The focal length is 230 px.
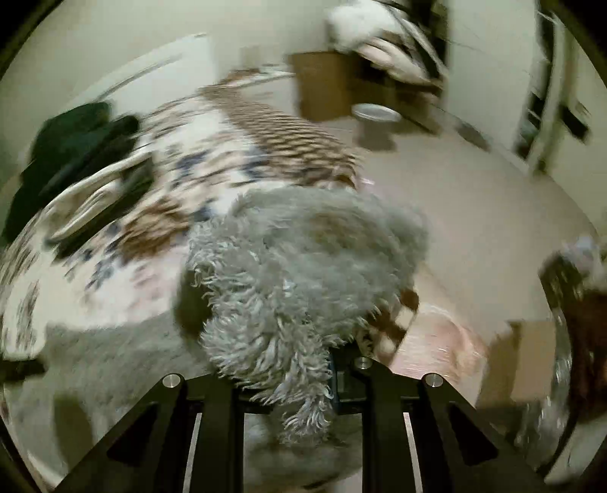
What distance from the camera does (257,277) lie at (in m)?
0.129

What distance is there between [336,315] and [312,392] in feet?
0.150

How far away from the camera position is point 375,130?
1.184m

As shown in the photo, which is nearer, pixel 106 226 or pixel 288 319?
pixel 288 319

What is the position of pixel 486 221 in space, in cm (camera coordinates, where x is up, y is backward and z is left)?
(16.9, -82.9, -86.5)

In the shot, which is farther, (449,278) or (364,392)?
(449,278)

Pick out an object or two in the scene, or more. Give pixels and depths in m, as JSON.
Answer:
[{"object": "cardboard box", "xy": [326, 83], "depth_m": 1.287}, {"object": "round grey bin", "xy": [374, 121], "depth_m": 1.141}]

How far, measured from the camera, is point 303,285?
0.429 feet

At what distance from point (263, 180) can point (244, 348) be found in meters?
0.338

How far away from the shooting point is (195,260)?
0.132 meters

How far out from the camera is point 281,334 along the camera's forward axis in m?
0.117

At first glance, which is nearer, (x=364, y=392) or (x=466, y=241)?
(x=364, y=392)

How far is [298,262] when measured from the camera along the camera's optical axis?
136mm

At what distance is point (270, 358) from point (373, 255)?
0.090 metres

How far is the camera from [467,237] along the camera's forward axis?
2.585 feet

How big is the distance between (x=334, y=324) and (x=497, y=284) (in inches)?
35.07

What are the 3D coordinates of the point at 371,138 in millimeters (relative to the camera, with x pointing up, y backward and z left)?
(725, -1240, -422)

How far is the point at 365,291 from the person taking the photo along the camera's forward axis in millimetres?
137
